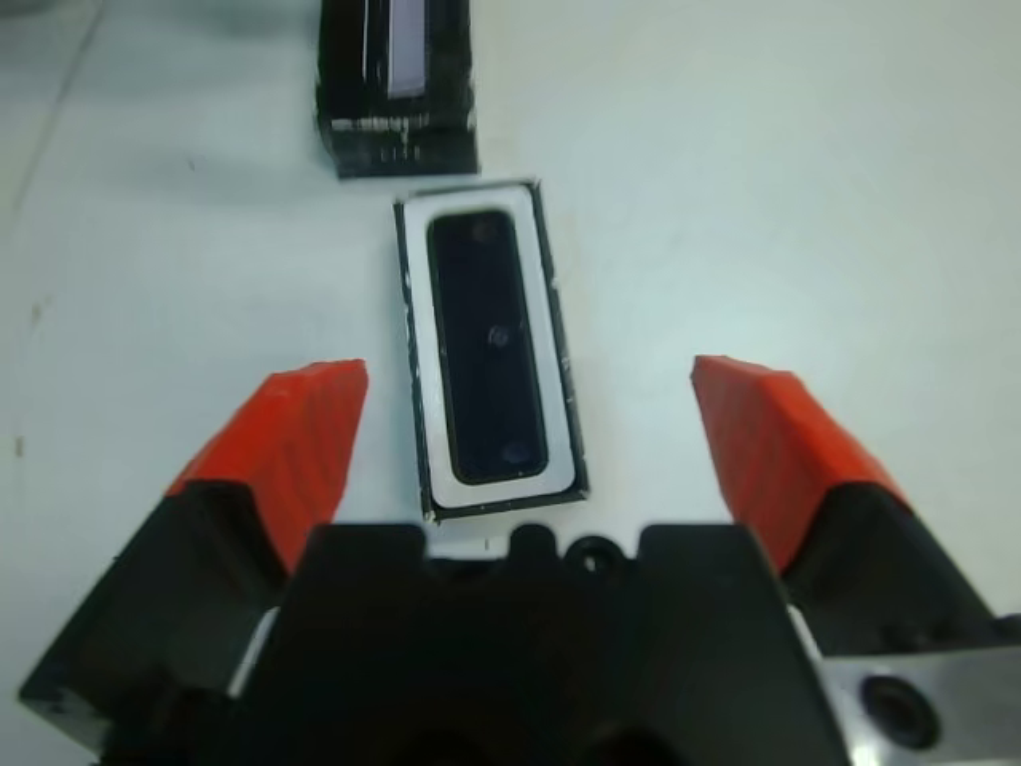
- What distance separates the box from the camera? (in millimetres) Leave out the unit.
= 144
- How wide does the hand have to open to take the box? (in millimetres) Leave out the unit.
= 47
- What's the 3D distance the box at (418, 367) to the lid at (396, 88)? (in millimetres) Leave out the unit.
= 95
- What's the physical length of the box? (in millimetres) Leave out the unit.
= 103
